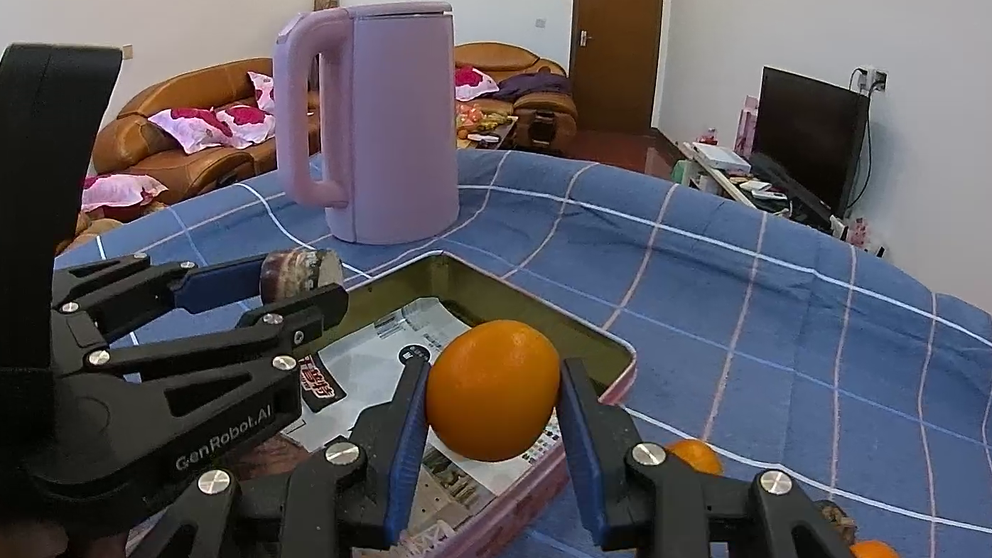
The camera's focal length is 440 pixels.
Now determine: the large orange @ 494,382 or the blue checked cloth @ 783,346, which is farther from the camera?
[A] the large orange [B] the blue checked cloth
B
